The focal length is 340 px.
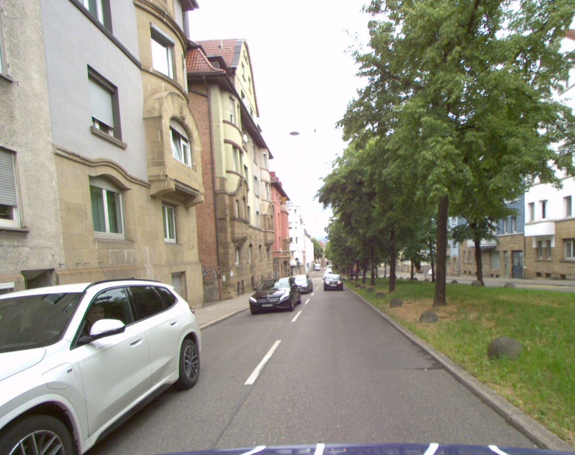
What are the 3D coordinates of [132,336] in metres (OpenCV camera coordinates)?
(-1.72, 1.24, 3.84)

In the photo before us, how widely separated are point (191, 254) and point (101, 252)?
5.99 m

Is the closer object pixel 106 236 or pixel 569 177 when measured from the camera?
pixel 106 236

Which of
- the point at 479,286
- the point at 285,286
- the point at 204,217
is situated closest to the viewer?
the point at 479,286

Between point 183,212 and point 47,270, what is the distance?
320 inches

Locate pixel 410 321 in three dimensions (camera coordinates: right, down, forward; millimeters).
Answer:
(2532, 1920, 6478)

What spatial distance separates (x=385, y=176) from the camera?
11.7 meters

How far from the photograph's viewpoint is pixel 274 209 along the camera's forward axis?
3842cm

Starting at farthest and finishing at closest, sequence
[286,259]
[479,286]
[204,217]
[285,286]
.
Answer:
[286,259], [204,217], [285,286], [479,286]

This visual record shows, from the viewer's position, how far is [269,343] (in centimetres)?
793

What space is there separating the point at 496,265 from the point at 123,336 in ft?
127

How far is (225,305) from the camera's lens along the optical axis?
18.9 m

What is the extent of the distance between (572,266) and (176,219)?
26.8 metres

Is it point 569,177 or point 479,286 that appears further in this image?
point 569,177

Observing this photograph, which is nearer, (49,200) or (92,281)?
(49,200)

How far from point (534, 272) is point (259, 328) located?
82.6ft

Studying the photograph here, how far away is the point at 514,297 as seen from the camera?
7.90m

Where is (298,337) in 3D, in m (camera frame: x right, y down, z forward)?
(0.30, 2.81, 8.29)

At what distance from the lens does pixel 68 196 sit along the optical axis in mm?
9579

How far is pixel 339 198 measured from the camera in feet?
61.8

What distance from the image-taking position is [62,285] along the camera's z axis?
883cm

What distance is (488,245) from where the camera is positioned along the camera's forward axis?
35.5 metres

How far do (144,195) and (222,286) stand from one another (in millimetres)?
10522
